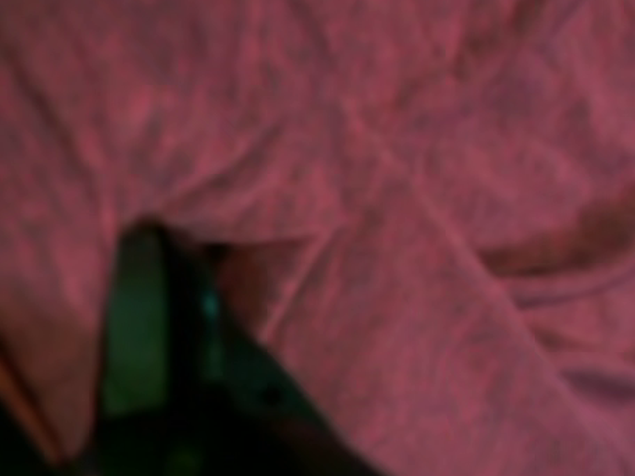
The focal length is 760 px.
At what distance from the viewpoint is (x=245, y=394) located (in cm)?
8.7

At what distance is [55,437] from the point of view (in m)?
0.085

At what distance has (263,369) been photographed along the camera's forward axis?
0.306 ft

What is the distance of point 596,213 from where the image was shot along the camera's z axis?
212 millimetres

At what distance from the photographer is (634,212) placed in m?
0.223

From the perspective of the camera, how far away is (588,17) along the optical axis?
20.7 centimetres

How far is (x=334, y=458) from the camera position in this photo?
79 millimetres

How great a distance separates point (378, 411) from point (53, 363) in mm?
78

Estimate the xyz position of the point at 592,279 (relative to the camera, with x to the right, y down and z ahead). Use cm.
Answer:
(6.3, 1.1, 20.8)

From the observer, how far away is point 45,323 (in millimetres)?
84

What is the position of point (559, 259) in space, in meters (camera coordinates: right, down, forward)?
(0.054, 0.006, 0.201)

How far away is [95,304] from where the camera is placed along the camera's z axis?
8.9 cm

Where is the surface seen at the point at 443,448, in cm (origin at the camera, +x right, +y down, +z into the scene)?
(2.4, 4.2, 16.0)
